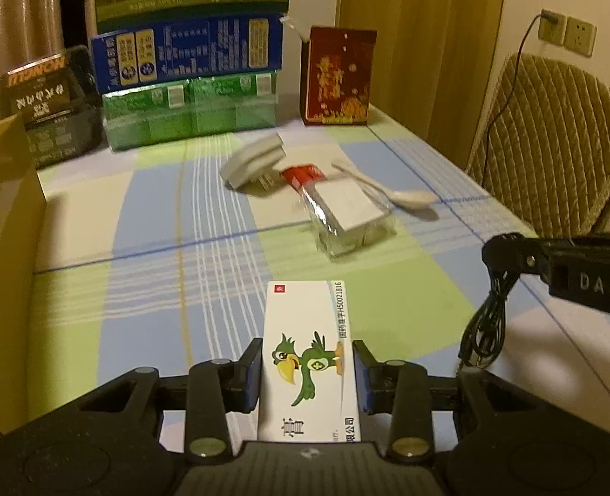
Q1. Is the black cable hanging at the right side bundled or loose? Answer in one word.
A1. Bundled

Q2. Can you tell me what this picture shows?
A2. A black two-jawed gripper has a white box with a cartoon bird between its jaws, over a table with a checked cloth, where several packages, a white spoon and a clear packet sit, with a quilted chair back and a wall socket behind.

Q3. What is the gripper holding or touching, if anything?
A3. It has a white box with a green cartoon bird on it between its jaws.

Q4. Straight-line distance, the flat white box at column 309, row 363 to the checked cloth at column 139, row 265? Round it.
A4. approx 0.22 m

